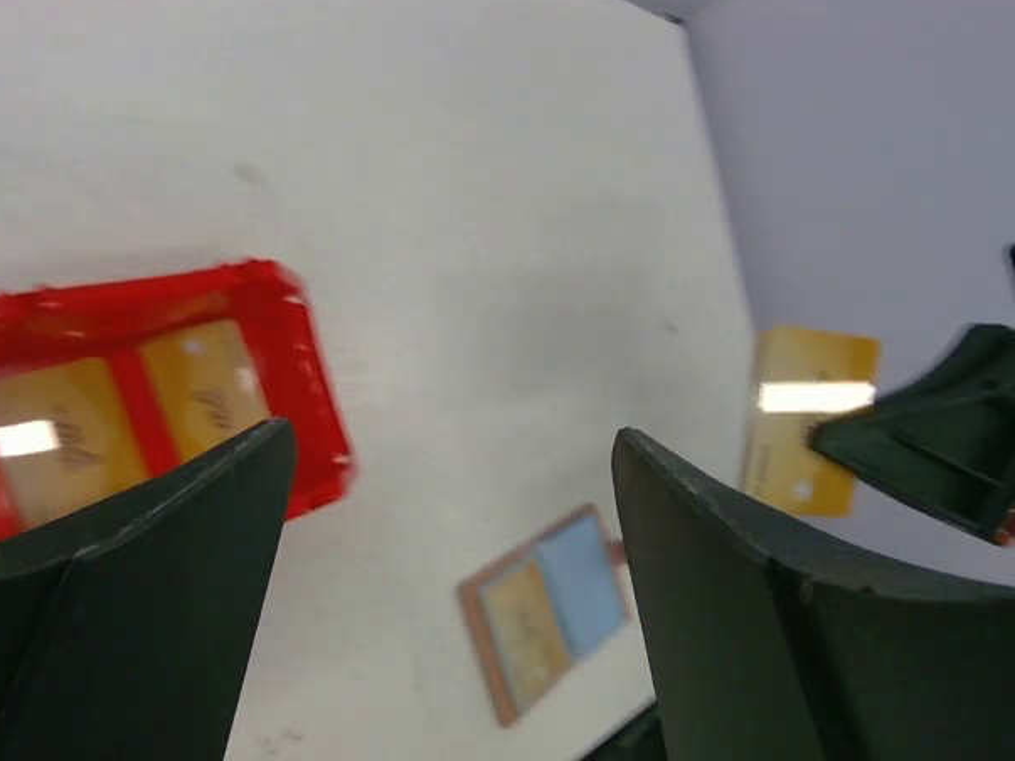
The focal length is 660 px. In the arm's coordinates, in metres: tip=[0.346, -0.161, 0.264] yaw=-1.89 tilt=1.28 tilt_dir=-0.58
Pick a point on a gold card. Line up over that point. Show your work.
Gold card: pixel (815, 374)
Going straight down, the gripper lands at: (145, 505)
Gap right in the image ≈ 0.218 m
Gap up in the image ≈ 0.060 m
Image right, in the arm's axes = (cos(yaw), sin(yaw)) = (cos(-1.89), sin(-1.89)) = (-0.314, -0.949)
Image up, in the arm's axes = (-sin(yaw), cos(yaw)) = (0.949, -0.314)
Move = gap right × image right + gap up × image up = 0.218 × (-0.314, -0.949) + 0.060 × (0.949, -0.314) = (-0.012, -0.226) m
New position = tip + move = (0.346, -0.161) + (-0.012, -0.226) = (0.334, -0.387) m
Distance to move = √((-0.012)² + (-0.226)²) = 0.226 m
Lined up already (within 0.02 m)? 0.226 ≥ 0.02, so no
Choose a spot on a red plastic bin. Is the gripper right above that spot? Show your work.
Red plastic bin: pixel (41, 327)
Going straight down, the gripper lands at: (145, 505)
Gap right in the image ≈ -0.064 m
Gap up in the image ≈ 0.064 m
Image right, in the arm's axes = (cos(yaw), sin(yaw)) = (cos(-1.89), sin(-1.89)) = (-0.314, -0.949)
Image up, in the arm's axes = (-sin(yaw), cos(yaw)) = (0.949, -0.314)
Move = gap right × image right + gap up × image up = -0.064 × (-0.314, -0.949) + 0.064 × (0.949, -0.314) = (0.081, 0.041) m
New position = tip + move = (0.346, -0.161) + (0.081, 0.041) = (0.427, -0.120) m
Distance to move = √(0.081² + 0.041²) = 0.091 m
Lined up (within 0.02 m)? 0.091 ≥ 0.02, so no
